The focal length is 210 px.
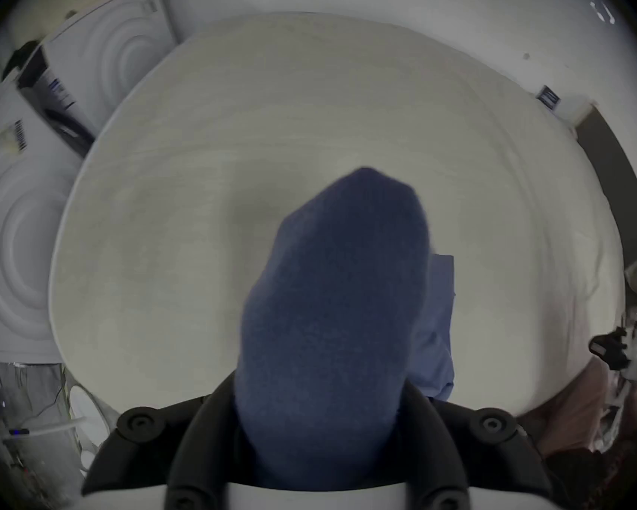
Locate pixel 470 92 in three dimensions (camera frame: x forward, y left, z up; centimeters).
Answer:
(31.5, -36.1, 37.8)

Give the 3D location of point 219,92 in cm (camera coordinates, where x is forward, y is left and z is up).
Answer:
(28.4, 17.9, 29.3)

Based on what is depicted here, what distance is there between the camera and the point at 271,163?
0.786 feet

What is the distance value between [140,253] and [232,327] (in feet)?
0.517

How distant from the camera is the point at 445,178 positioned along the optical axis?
0.786ft

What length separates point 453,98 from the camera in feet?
0.963

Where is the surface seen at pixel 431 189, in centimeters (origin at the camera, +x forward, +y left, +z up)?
(23.5, -14.2, 8.2)

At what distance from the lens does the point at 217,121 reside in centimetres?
26.1

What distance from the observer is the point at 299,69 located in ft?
0.987

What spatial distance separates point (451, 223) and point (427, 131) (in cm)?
15.3

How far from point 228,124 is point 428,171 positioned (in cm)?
29.2

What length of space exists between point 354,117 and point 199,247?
268 millimetres

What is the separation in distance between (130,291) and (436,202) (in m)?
0.395

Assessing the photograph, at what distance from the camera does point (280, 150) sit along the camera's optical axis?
245 mm

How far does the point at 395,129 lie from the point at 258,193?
0.211 m

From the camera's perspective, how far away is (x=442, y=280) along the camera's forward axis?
193 millimetres

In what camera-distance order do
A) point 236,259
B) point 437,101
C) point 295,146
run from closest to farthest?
point 236,259, point 295,146, point 437,101

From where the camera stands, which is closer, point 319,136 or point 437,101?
point 319,136

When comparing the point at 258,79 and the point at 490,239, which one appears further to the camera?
the point at 258,79

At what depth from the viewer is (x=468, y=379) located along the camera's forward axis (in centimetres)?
18.3

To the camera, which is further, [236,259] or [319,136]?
[319,136]

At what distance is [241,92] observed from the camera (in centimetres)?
28.1

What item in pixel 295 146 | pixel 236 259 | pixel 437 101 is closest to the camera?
pixel 236 259
